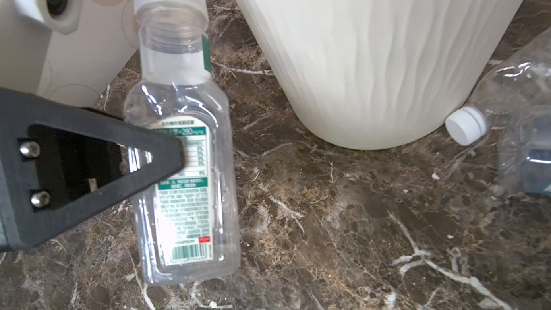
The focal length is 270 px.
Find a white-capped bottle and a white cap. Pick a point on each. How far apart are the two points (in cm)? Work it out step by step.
White-capped bottle: at (186, 212), depth: about 14.4 cm
White cap: at (464, 123), depth: about 24.6 cm
Offset in the image plane: about 23.1 cm
Depth offset = 24.6 - 14.4 = 10.2 cm
Straight-line distance = sqrt(offset in the image plane^2 + depth offset^2) = sqrt(23.1^2 + 10.2^2) = 25.3 cm
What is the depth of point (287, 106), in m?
0.358
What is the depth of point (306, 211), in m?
0.296
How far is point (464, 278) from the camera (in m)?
0.230
